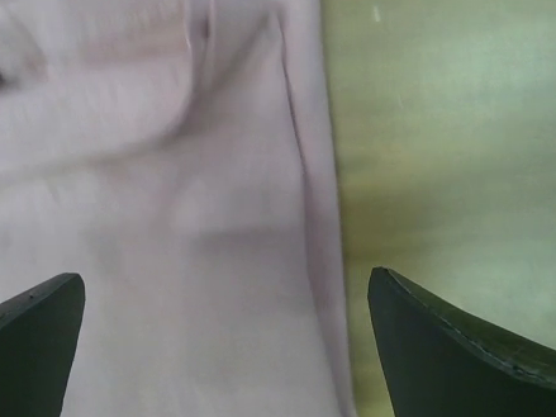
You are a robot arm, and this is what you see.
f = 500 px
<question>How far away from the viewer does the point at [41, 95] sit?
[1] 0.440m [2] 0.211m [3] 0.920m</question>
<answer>2</answer>
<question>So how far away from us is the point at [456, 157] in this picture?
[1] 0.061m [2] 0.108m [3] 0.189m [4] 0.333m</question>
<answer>3</answer>
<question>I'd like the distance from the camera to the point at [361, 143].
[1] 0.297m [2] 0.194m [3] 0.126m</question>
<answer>2</answer>
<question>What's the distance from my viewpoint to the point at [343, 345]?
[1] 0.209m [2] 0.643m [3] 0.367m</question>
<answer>1</answer>
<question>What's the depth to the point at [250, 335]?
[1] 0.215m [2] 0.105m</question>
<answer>1</answer>
